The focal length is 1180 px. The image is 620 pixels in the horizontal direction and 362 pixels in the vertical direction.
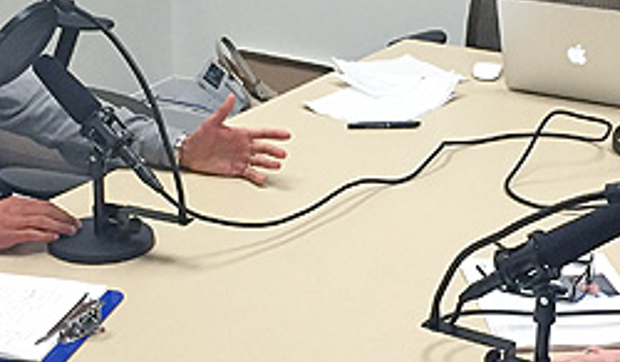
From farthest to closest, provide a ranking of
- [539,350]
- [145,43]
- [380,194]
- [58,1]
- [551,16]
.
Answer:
[145,43] → [551,16] → [380,194] → [58,1] → [539,350]

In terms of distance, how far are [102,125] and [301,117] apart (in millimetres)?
725

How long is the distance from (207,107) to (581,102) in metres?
1.29

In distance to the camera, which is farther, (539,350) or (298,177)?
(298,177)

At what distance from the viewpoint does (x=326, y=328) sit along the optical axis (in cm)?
150

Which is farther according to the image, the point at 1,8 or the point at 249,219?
the point at 1,8

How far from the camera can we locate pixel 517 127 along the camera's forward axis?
2.31 m

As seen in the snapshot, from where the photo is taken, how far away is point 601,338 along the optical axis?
1440mm

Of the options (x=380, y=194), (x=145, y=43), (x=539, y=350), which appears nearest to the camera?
(x=539, y=350)

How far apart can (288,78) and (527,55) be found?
1900 mm

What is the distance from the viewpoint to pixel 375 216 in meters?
1.86

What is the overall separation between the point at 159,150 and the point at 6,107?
1.20ft

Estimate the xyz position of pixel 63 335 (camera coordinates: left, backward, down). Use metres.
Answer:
(0.30, -1.47, 0.19)

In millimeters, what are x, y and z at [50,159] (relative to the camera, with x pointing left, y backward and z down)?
(525, -2435, -43)

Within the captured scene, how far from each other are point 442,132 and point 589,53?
354 millimetres

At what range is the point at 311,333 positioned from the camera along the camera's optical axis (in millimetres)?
1490

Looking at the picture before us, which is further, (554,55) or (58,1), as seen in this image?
(554,55)

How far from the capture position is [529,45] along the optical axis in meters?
2.42

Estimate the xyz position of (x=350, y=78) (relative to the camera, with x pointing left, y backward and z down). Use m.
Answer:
(-0.09, -2.58, -0.23)

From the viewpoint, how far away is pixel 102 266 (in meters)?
1.69

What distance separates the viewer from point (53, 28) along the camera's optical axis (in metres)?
1.62

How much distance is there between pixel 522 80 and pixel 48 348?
1.37m

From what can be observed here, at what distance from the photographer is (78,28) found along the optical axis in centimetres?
165
